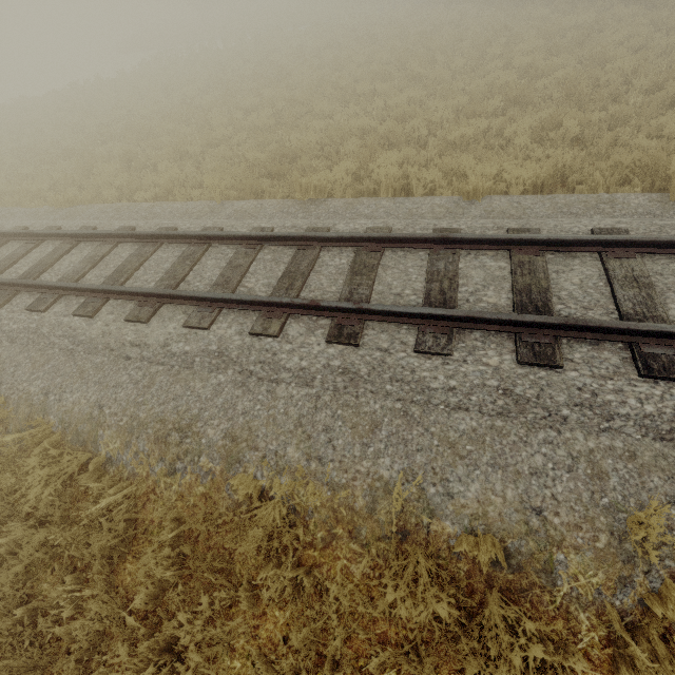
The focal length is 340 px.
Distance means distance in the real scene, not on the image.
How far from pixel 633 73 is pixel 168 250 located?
12317mm

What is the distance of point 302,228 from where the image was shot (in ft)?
20.0

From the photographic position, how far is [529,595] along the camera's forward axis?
2807mm

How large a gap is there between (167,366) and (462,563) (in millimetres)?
4116

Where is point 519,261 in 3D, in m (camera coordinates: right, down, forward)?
(2.45, -1.03, 4.55)

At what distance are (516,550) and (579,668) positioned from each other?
74cm

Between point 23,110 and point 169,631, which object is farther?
point 23,110

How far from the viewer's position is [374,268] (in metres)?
4.93

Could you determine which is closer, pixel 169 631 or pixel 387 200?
pixel 169 631

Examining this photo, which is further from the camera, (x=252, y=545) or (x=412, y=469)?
(x=412, y=469)

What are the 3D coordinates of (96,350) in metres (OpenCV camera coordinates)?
(-3.56, 0.20, 4.99)

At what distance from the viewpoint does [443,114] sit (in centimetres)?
898

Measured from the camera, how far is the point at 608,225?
4828mm

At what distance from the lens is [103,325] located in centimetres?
517

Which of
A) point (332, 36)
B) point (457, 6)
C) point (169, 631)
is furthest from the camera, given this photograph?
point (457, 6)

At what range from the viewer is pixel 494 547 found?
2.77 metres

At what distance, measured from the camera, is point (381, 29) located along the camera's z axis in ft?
59.3

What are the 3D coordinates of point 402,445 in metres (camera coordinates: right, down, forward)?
(0.65, 1.08, 3.38)

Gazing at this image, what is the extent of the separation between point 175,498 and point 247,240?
13.5 feet

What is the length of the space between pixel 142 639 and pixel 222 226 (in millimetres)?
6075

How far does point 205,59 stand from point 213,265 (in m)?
24.1

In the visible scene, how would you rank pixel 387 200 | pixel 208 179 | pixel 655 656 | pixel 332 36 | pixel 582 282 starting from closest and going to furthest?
pixel 655 656
pixel 582 282
pixel 387 200
pixel 208 179
pixel 332 36
